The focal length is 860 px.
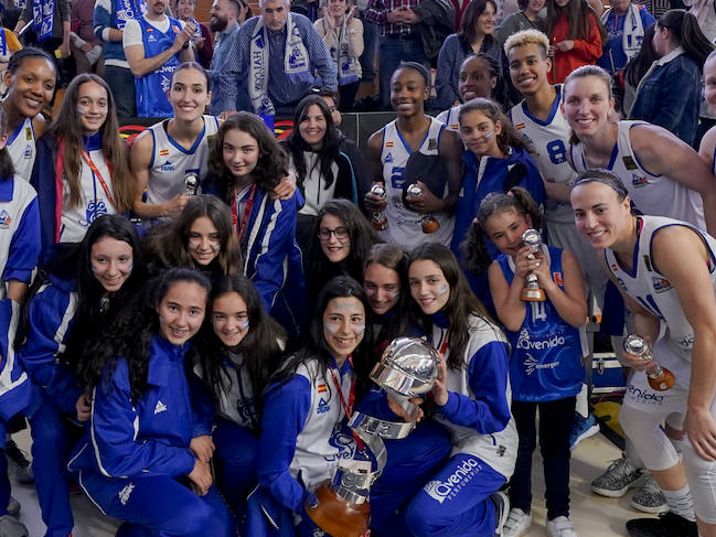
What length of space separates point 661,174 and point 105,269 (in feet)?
7.33

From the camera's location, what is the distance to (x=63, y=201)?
354 cm

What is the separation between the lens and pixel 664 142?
3569 millimetres

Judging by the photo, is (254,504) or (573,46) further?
(573,46)

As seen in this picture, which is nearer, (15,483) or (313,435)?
(313,435)

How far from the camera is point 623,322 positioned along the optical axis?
3.95 metres

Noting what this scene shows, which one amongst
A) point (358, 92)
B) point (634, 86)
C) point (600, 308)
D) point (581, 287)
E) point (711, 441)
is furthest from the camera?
point (358, 92)

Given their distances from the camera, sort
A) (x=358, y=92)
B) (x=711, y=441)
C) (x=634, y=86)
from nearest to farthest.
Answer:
(x=711, y=441), (x=634, y=86), (x=358, y=92)

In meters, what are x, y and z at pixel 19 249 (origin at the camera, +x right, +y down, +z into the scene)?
(-1.35, -0.08, 3.30)

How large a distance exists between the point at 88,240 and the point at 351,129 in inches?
129

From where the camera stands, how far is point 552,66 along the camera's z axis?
19.3 ft

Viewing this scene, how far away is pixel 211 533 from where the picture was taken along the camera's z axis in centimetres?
300

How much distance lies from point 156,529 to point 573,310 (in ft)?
5.93

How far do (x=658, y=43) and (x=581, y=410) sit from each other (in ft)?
6.59

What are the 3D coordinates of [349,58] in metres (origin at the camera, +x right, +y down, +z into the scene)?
(-0.09, -1.65, 6.91)

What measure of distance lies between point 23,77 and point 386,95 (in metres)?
4.01

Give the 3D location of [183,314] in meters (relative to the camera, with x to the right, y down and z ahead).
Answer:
(-0.62, 0.16, 2.97)

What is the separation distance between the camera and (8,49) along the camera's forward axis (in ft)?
23.1

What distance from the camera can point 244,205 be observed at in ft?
12.4

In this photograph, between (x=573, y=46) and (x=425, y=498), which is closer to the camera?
(x=425, y=498)

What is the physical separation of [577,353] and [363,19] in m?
4.58

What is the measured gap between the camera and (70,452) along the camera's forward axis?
3.25 meters

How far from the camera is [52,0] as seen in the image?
7.10 metres
